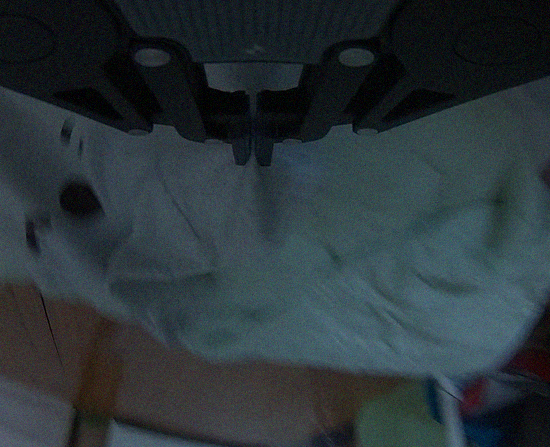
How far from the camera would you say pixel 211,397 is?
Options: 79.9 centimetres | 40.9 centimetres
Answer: 79.9 centimetres
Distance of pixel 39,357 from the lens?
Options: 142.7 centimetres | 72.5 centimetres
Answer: 72.5 centimetres
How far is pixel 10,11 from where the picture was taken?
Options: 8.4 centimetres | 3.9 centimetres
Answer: 3.9 centimetres
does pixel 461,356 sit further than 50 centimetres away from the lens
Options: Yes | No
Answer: No
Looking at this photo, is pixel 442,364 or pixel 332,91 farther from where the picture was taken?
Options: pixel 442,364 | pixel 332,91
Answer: pixel 442,364
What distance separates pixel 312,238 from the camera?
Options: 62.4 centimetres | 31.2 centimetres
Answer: 31.2 centimetres
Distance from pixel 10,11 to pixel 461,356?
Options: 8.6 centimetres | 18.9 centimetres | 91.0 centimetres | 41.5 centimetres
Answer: 41.5 centimetres
